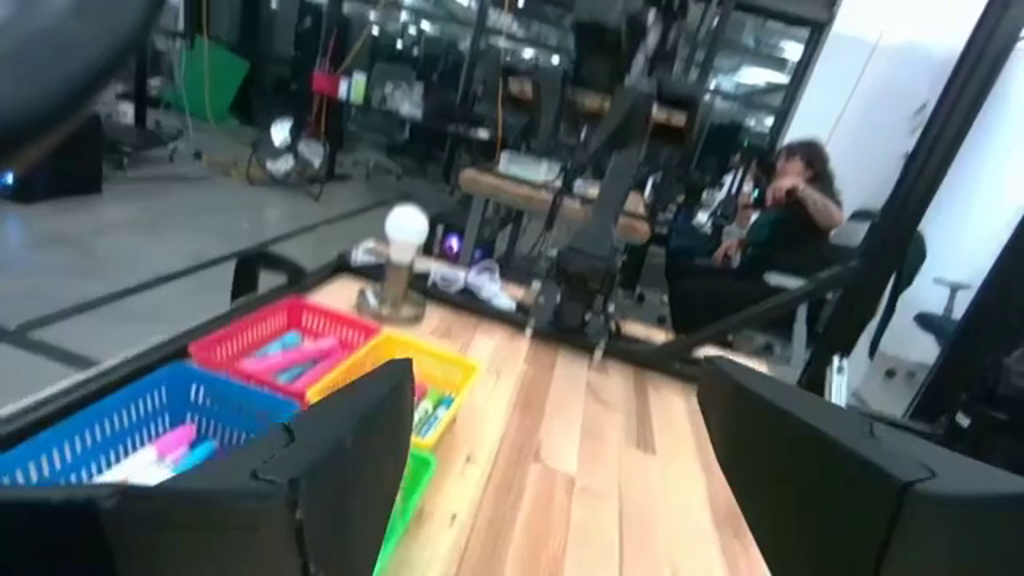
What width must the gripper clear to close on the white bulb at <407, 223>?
5.5 cm
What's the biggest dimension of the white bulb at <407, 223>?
8.2 cm
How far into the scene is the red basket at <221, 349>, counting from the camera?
47.9 cm
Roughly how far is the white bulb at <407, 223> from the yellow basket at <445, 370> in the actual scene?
23.6 cm
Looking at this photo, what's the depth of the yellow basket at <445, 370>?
55.0 cm
